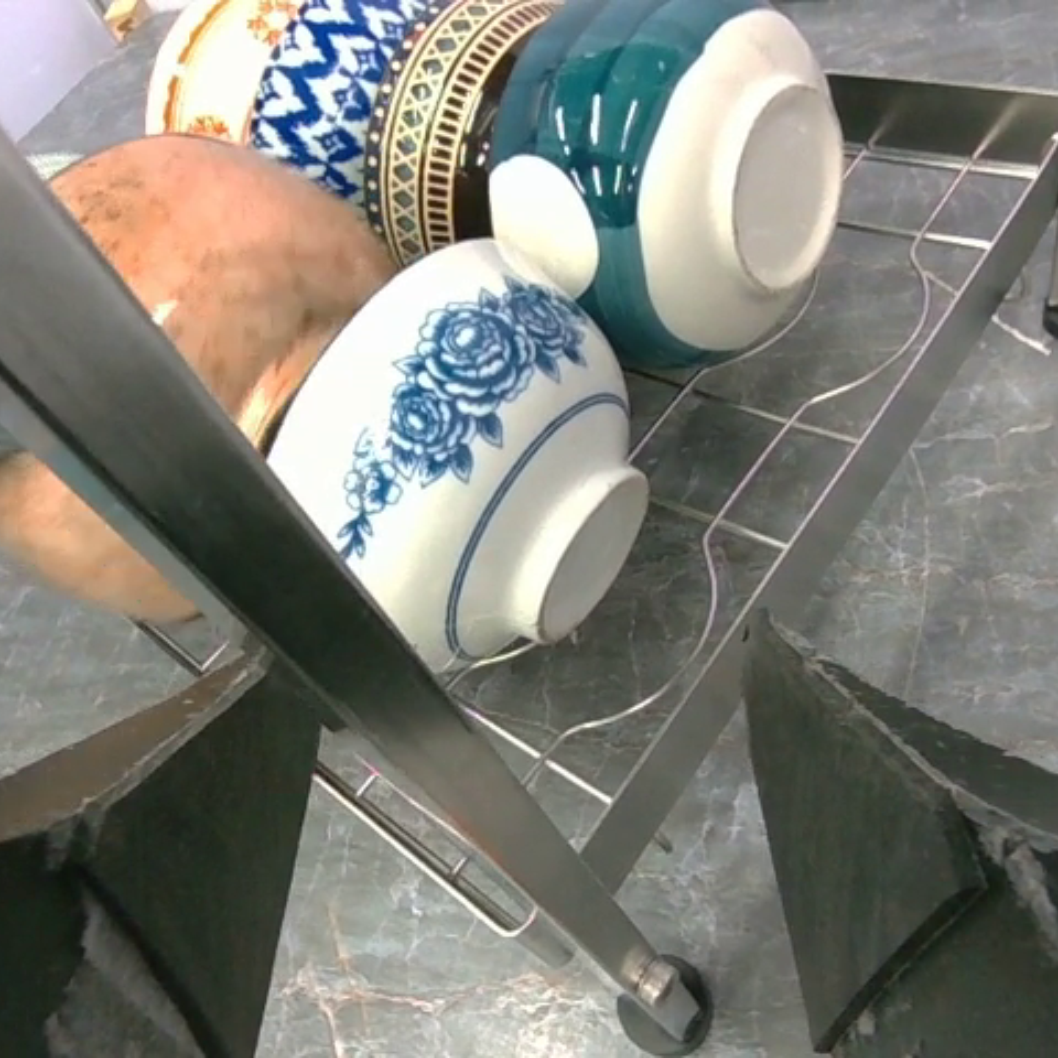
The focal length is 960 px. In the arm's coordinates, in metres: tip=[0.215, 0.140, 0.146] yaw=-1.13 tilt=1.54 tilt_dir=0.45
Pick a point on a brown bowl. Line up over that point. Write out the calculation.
Brown bowl: pixel (252, 263)
Spot straight below the gripper: (702, 896)
Offset right in the picture ≈ -0.066 m
Offset up in the picture ≈ 0.107 m
Picture right, in the arm's axes = (cos(yaw), sin(yaw)) = (cos(-1.13), sin(-1.13)) = (0.427, -0.904)
Picture up, in the arm's axes = (-sin(yaw), cos(yaw)) = (0.904, 0.427)
Move = offset right * picture right + offset up * picture up = -0.066 * (0.427, -0.904) + 0.107 * (0.904, 0.427) = (0.069, 0.105) m
Target = tip + move = (0.215, 0.140) + (0.069, 0.105) = (0.284, 0.245) m
Length of the move = sqrt(0.069^2 + 0.105^2) = 0.126 m
Already lined up (within 0.02 m)? 0.126 >= 0.02, so no
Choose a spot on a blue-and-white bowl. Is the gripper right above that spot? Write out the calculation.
Blue-and-white bowl: pixel (466, 483)
Spot straight below the gripper: (702, 896)
Offset right in the picture ≈ -0.021 m
Offset up in the picture ≈ 0.052 m
Picture right, in the arm's axes = (cos(yaw), sin(yaw)) = (cos(-1.13), sin(-1.13)) = (0.427, -0.904)
Picture up, in the arm's axes = (-sin(yaw), cos(yaw)) = (0.904, 0.427)
Move = offset right * picture right + offset up * picture up = -0.021 * (0.427, -0.904) + 0.052 * (0.904, 0.427) = (0.038, 0.041) m
Target = tip + move = (0.215, 0.140) + (0.038, 0.041) = (0.253, 0.181) m
Length of the move = sqrt(0.038^2 + 0.041^2) = 0.056 m
Lined up (within 0.02 m)? 0.056 >= 0.02, so no
